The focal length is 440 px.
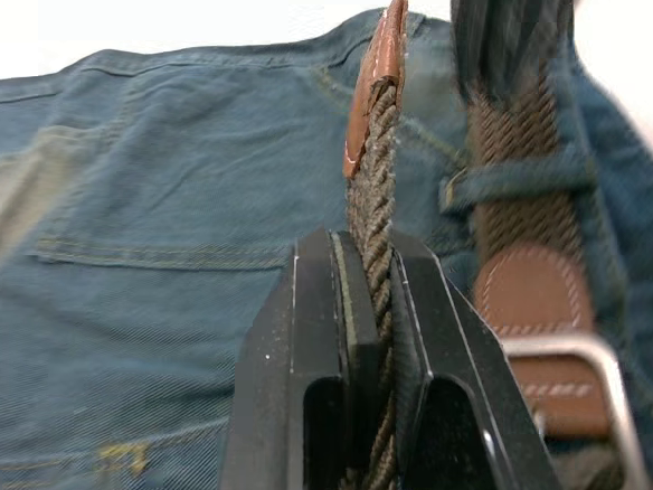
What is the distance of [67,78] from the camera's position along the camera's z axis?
320 mm

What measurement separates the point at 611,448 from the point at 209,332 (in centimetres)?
13.4

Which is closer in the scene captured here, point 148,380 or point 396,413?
point 396,413

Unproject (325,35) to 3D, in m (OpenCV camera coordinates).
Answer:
(-0.001, -0.138, 0.285)

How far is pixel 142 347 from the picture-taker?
0.174 meters

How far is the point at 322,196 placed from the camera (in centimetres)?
20.8

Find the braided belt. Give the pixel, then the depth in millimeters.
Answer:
[371,191], 77 millimeters

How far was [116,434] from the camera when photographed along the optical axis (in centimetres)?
15.4

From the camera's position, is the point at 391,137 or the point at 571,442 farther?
the point at 571,442

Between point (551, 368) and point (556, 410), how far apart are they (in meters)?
0.011

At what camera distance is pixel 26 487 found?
14.7cm

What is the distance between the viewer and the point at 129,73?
0.304 metres

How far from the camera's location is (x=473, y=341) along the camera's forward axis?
0.062 metres

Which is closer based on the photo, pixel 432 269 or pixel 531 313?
pixel 432 269

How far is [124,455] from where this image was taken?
0.149 metres

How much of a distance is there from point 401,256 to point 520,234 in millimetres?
96

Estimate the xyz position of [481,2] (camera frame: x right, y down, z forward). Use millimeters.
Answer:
(36, -57, 101)

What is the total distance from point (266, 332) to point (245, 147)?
19.3 centimetres
